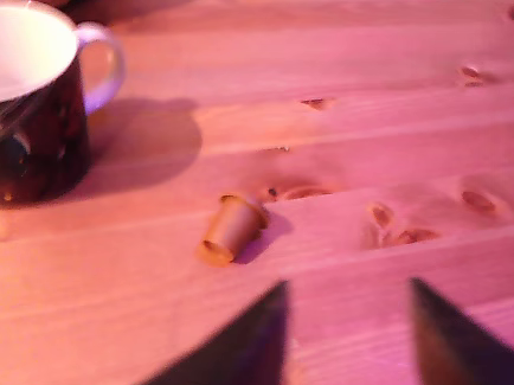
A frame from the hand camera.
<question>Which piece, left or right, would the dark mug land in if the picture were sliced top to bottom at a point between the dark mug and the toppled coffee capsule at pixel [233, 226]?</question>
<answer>Left.</answer>
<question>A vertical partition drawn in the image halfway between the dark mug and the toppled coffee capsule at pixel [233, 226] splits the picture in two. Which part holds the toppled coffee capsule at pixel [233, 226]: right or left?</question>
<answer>Right.</answer>
